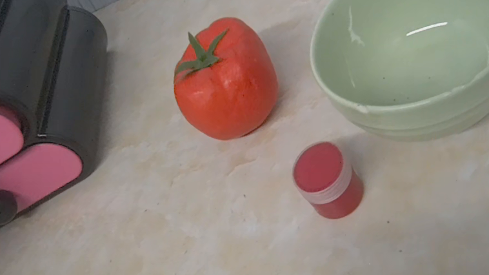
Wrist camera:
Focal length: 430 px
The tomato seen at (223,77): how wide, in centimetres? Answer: 7 centimetres
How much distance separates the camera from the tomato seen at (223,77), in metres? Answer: 0.29 metres
